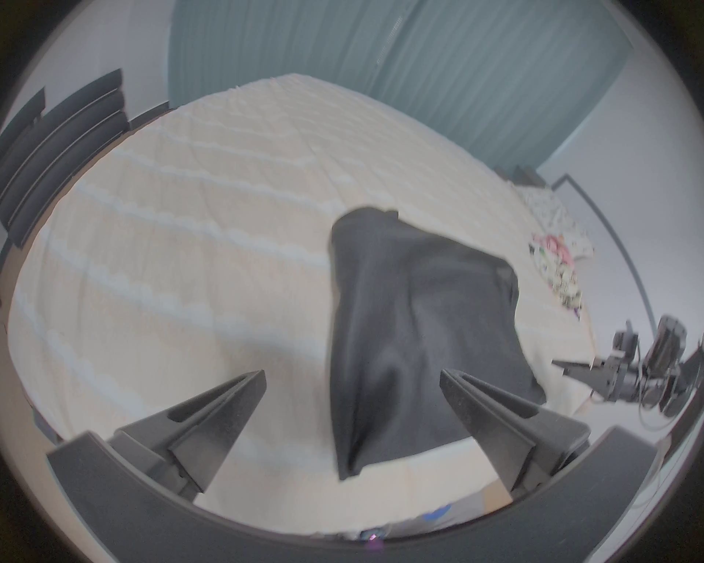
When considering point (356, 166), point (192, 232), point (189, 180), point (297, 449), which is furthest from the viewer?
point (356, 166)

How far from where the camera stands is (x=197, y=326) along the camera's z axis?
0.367 ft

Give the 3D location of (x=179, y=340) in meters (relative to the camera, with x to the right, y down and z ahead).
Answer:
(-0.120, 0.041, 0.102)

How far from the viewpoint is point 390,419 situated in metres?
0.121

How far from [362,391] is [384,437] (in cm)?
4.2

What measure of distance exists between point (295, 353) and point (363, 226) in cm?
12.5

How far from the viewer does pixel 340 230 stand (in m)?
0.172

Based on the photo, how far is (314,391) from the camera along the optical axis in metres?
0.123

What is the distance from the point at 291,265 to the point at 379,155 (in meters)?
0.326

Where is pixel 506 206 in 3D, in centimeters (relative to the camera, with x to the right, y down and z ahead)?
(68.2, -33.1, 65.5)

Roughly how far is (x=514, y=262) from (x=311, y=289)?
49.3 centimetres

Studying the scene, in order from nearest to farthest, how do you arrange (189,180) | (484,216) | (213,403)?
(213,403), (189,180), (484,216)

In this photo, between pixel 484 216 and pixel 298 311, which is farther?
pixel 484 216

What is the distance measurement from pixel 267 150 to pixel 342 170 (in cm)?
11.6

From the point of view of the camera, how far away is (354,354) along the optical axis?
130mm

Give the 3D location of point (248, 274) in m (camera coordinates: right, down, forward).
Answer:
(-0.084, -0.006, 0.145)

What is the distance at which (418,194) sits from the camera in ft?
1.053

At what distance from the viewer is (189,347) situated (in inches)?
4.06

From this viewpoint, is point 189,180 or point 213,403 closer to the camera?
point 213,403

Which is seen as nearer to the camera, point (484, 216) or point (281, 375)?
point (281, 375)

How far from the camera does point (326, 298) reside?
0.160 m

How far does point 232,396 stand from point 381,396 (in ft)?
0.333

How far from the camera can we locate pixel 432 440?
125 millimetres
